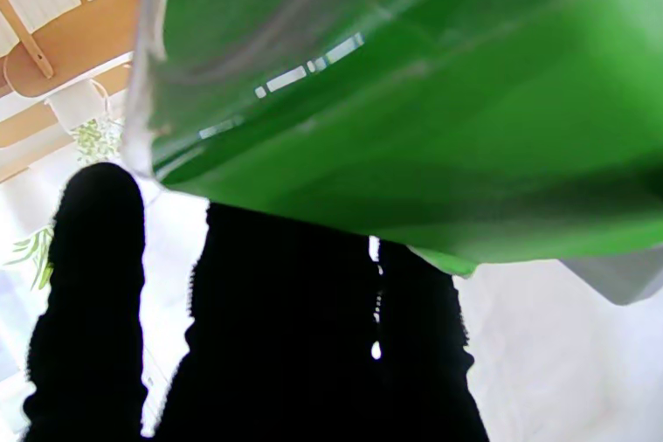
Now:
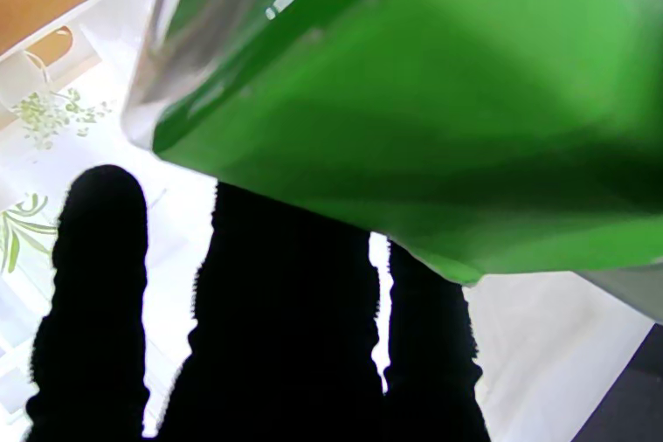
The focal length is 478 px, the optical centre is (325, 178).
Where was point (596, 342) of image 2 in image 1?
[614, 438]
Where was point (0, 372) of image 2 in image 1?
[11, 389]
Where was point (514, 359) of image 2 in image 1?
out of view
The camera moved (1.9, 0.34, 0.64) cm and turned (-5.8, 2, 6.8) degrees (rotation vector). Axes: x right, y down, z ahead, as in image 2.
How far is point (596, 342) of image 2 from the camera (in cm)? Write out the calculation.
In image 1: (614, 438)
Lens distortion: small
Without the rotation = (614, 438) rotated by (5.8, -2, -6.8) degrees = (604, 342)
Parallax in x = 604 - 596 = 8 px, too small to triangulate
Depth by eye ≈ 80.2 cm
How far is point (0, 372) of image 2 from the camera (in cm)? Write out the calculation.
In image 1: (11, 389)
Lens distortion: small
Without the rotation = (11, 389) rotated by (5.8, -2, -6.8) degrees = (25, 373)
Parallax in x = 25 - 0 = 25 px
Pixels from centre = 25 - 325 = -300 px
Depth = (focal length · move right - pixels from centre · move ahead) / parallax = (478 · 1.9 - (-300) · 0.64) / 25 = (908.2 - (-192)) / 25 = 1100.2 / 25 = 44.0 cm
